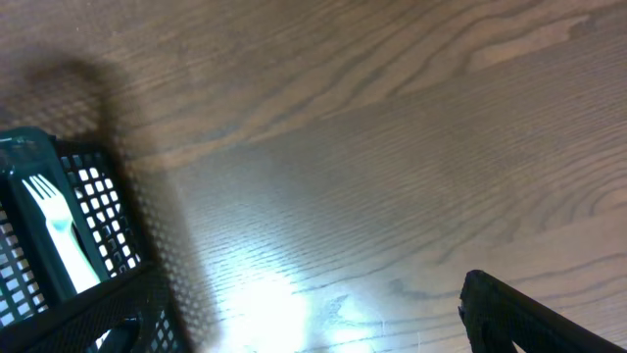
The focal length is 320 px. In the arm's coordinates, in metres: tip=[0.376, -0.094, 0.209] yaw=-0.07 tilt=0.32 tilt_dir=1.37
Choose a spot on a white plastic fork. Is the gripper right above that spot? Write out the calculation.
White plastic fork: pixel (49, 197)
Spot straight below the gripper: (302, 184)
Error right in the image ≈ -0.235 m
Error up in the image ≈ -0.009 m
Image right, in the arm's axes = (cos(yaw), sin(yaw)) = (cos(-0.07), sin(-0.07)) = (0.998, -0.070)
Image up, in the arm's axes = (-sin(yaw), cos(yaw)) = (0.070, 0.998)
Move = error right × image right + error up × image up = -0.235 × (0.998, -0.070) + (-0.009) × (0.070, 0.998) = (-0.235, 0.007) m
Target = tip + move = (0.376, -0.094) + (-0.235, 0.007) = (0.141, -0.087) m
Length of the move = √((-0.235)² + 0.007²) = 0.235 m
Lined up (within 0.02 m)? 0.235 ≥ 0.02, so no
